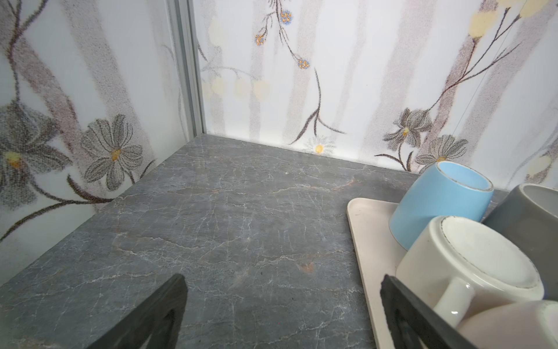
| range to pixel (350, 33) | 378 mm. |
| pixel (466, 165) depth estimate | 463 mm. |
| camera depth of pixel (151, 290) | 191 mm. |
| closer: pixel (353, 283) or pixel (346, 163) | Pixel (353, 283). |
